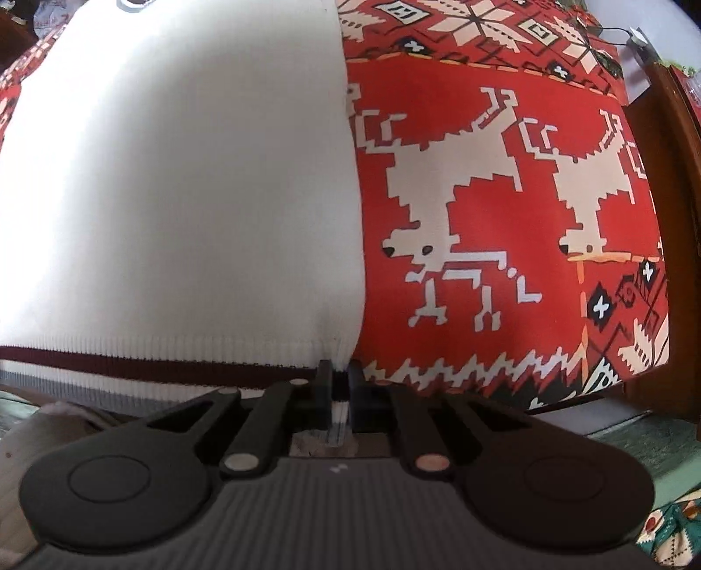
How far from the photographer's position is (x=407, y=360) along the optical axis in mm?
180

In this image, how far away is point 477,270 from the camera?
7.18 inches

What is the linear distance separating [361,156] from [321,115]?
40mm

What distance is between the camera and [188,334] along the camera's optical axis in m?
0.169

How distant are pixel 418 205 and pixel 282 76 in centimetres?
13.9

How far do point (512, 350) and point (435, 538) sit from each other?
0.167 metres

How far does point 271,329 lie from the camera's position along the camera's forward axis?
0.169 m

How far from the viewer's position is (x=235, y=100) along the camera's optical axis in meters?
0.197

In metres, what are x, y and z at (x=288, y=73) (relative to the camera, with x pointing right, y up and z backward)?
(-0.037, 0.159, -0.200)

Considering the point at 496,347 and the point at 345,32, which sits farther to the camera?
the point at 345,32

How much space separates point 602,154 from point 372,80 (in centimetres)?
19.5

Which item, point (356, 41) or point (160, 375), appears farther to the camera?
point (356, 41)

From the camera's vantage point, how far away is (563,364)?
17.0 cm

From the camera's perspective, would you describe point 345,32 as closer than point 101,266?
No

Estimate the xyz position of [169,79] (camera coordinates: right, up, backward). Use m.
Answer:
(-0.139, 0.173, -0.201)

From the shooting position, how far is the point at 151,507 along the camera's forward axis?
3.7 cm

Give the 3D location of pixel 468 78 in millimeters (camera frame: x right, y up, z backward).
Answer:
(99, 161, -196)

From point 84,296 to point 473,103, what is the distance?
1.005 ft

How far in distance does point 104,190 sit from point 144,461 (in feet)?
0.710

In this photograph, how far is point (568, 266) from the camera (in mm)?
178

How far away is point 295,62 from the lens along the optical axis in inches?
7.93
